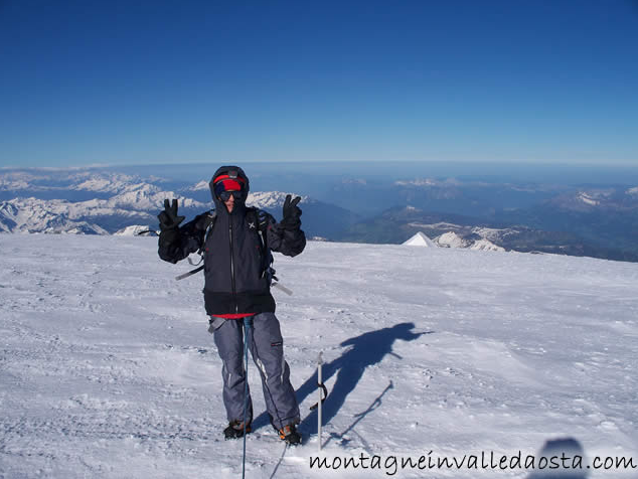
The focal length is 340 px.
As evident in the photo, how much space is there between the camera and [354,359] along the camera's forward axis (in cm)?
600

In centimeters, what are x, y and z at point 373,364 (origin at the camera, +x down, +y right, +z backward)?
(210, 91, -575)

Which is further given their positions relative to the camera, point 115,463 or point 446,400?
point 446,400

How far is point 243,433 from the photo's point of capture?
12.1 feet

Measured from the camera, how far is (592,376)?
5.49m

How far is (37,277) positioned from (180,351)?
317 inches

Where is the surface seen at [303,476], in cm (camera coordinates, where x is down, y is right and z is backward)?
(213, -14, -308)

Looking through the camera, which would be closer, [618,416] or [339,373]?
[618,416]

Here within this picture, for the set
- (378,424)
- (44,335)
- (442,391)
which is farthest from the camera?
(44,335)

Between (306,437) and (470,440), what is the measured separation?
1785 millimetres

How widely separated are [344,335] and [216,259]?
4.34 metres

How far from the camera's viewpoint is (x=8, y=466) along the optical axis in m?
3.09

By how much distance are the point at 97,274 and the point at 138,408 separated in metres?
8.92

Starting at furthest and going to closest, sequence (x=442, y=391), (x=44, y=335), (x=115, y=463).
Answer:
1. (x=44, y=335)
2. (x=442, y=391)
3. (x=115, y=463)

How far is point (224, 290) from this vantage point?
3584 mm

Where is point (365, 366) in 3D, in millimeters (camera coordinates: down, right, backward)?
(2106, 768, -5676)

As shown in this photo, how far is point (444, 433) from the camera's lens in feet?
12.7

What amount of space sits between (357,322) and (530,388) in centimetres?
372

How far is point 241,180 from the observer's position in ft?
12.3

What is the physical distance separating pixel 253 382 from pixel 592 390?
16.0 feet

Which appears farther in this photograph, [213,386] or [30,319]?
[30,319]

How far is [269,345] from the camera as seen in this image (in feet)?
11.9

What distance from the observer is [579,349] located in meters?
6.72
